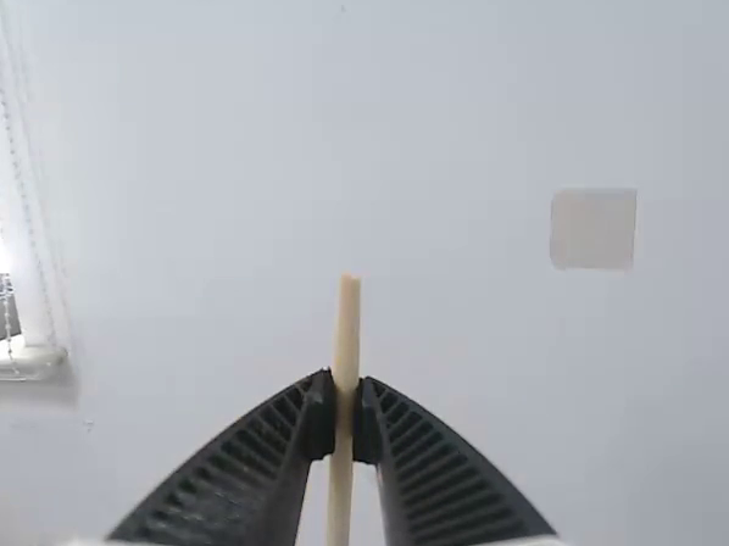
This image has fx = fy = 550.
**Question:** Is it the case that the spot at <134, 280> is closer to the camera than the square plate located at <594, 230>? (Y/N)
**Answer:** N

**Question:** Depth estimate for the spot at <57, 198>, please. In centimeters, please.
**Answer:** 57.4

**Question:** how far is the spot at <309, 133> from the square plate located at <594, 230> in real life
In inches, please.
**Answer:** 9.7

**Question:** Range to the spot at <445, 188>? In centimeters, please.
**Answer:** 44.3

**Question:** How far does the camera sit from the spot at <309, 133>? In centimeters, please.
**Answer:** 47.4

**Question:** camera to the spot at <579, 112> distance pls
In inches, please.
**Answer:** 15.6

